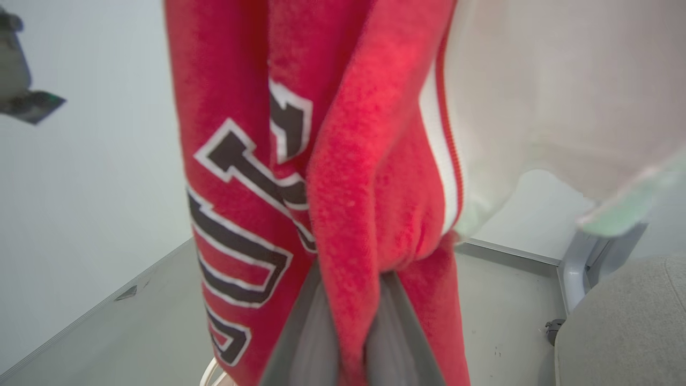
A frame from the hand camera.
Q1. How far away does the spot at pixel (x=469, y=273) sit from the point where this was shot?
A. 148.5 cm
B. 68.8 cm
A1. B.

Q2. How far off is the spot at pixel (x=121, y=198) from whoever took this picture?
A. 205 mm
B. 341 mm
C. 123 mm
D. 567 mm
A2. D.

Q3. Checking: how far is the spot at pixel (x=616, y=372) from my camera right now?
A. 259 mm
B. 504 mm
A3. A.

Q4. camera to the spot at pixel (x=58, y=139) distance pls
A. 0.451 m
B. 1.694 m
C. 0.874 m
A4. A.

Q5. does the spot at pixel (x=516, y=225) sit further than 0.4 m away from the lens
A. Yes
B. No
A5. A.

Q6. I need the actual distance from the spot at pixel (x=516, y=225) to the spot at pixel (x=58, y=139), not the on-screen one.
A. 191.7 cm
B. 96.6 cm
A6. B.

